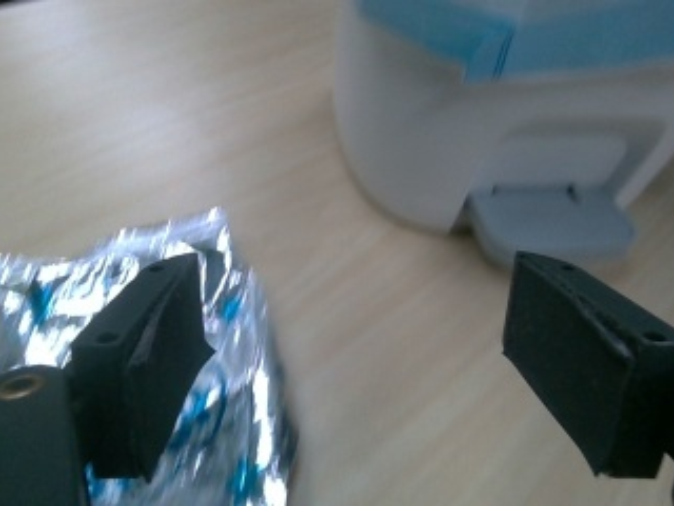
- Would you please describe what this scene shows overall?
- The photo shows a light wood-look surface with a shiny foil packet at the lower left and a rounded white object with a blue band and a grey latch-like tab at the upper right. Two dark gripper fingers reach in from the left and right sides. The picture is rather blurry.
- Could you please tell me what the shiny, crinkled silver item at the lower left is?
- It is a foil packet with blue markings.
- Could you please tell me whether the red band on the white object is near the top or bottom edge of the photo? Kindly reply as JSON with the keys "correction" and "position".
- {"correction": "The band on the white object is blue, not red.", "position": "near the top edge of the photo"}
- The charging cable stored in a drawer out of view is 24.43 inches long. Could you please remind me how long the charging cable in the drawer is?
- It is 24.43 inches long.
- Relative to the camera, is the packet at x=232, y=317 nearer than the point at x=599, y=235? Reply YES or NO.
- YES
